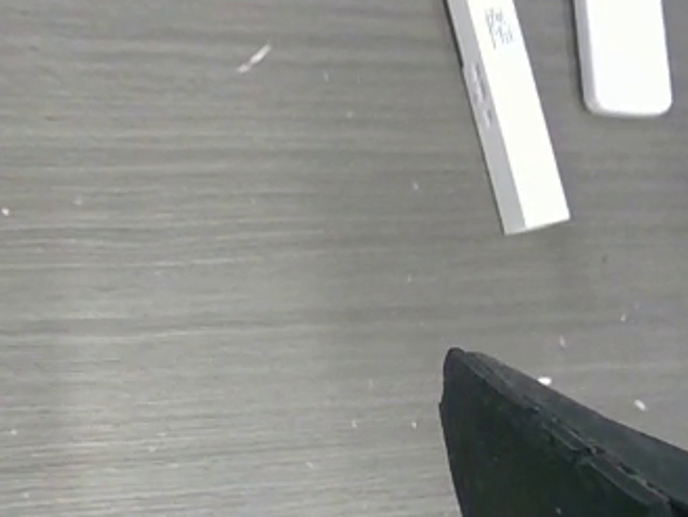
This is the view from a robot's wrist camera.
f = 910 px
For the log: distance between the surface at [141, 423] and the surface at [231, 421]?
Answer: about 4.6 centimetres
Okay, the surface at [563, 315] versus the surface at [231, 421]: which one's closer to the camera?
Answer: the surface at [231, 421]
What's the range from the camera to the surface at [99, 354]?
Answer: about 43.5 centimetres
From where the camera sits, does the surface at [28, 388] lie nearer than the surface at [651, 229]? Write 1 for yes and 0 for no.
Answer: 1
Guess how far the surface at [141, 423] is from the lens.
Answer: about 43.8 centimetres
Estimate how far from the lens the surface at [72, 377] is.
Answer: about 42.8 centimetres
